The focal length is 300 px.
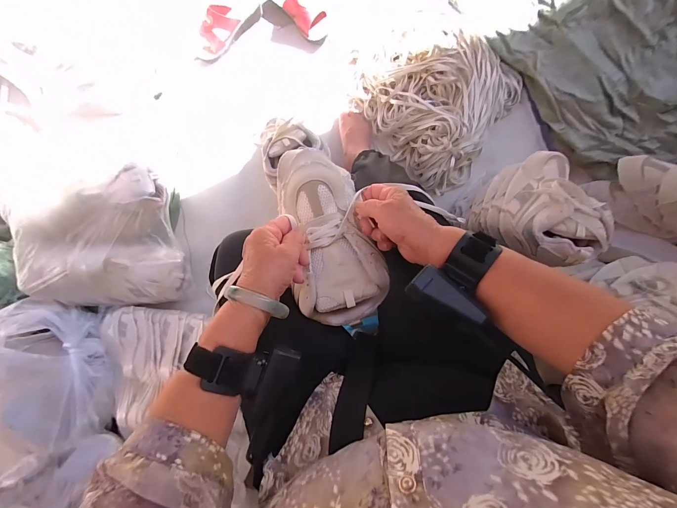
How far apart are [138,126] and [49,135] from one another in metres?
0.197

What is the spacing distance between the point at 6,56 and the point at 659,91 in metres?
1.605

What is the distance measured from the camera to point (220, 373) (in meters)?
0.252

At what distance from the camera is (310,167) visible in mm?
393

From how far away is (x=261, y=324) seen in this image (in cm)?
28.5

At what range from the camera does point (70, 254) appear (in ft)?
2.203

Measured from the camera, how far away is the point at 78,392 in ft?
2.247

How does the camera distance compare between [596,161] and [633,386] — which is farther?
[596,161]

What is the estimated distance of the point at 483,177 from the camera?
76.3 cm

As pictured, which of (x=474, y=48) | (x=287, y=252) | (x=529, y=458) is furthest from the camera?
(x=474, y=48)

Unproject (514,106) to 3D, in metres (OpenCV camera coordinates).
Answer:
(0.449, -0.377, 0.761)

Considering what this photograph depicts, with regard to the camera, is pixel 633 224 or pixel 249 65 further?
pixel 249 65

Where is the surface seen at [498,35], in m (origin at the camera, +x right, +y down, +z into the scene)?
(0.409, -0.558, 0.759)

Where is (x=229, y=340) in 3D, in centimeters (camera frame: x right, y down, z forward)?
(-9.7, 7.7, 26.5)

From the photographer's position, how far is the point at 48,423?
0.640m

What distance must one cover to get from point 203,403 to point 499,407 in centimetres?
25.5

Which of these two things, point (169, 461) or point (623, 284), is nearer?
point (169, 461)

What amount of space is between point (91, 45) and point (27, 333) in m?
0.777

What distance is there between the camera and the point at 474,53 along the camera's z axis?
72.5 cm

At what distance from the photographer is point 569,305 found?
0.233 meters

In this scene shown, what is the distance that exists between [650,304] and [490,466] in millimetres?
401

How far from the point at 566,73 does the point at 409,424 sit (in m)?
0.922

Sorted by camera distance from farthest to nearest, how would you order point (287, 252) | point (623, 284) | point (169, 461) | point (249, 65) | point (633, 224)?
1. point (249, 65)
2. point (633, 224)
3. point (623, 284)
4. point (287, 252)
5. point (169, 461)
